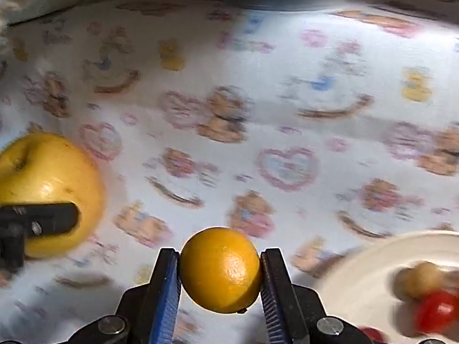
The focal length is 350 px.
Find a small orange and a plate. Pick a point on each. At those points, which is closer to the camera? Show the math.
Small orange: at (220, 270), depth ≈ 10.6 cm
Plate: at (357, 285), depth ≈ 18.2 cm
Comparison: 10.6 < 18.2
Closer: small orange
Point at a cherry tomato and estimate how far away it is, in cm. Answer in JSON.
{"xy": [437, 309], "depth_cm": 15.1}
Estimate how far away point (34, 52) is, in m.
0.222
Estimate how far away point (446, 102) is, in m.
0.151
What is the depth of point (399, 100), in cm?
16.1
